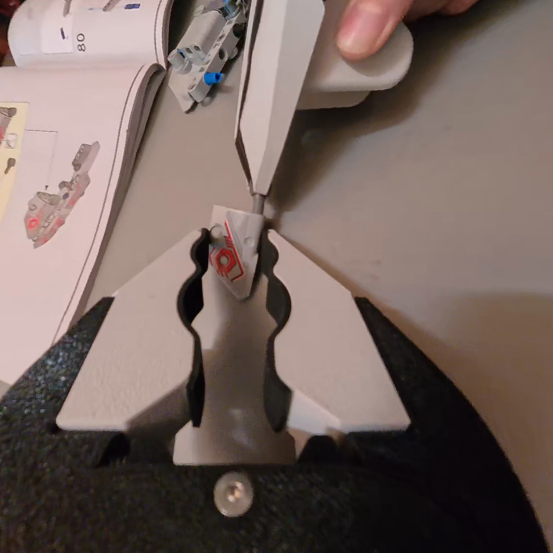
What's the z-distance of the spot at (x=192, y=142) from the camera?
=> 17.5 centimeters
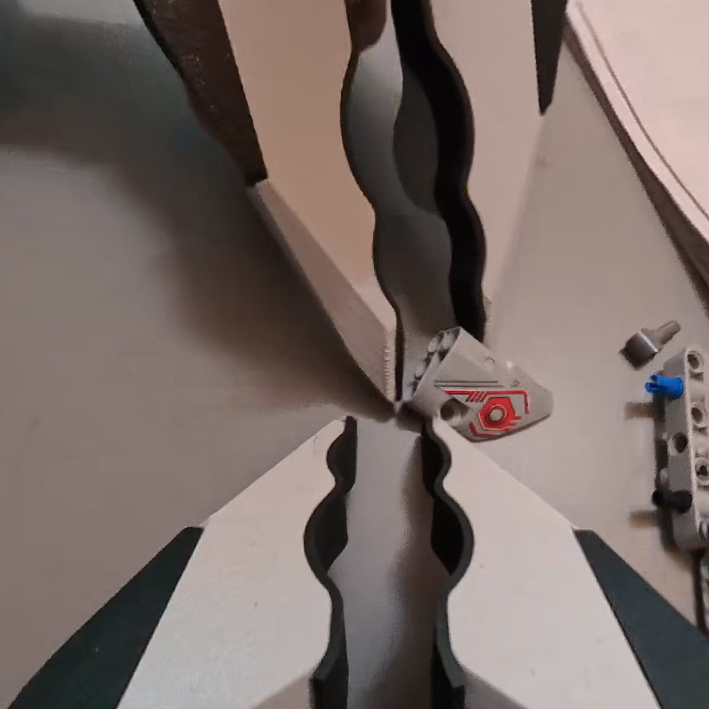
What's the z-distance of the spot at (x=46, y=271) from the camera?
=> 19.8 centimeters
